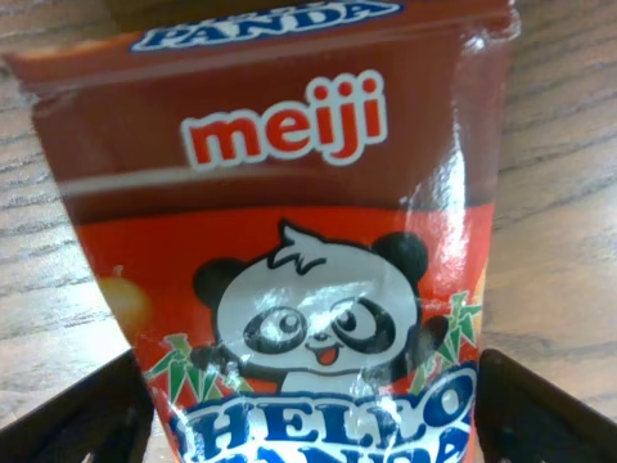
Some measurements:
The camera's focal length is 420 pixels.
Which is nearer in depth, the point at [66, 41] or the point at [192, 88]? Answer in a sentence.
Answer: Weighing the point at [66, 41] against the point at [192, 88] for camera distance, the nearer is the point at [192, 88].
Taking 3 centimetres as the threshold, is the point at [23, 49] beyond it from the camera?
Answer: Yes
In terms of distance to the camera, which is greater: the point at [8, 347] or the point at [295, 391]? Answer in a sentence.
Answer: Between the point at [8, 347] and the point at [295, 391], the one lying at greater depth is the point at [8, 347].
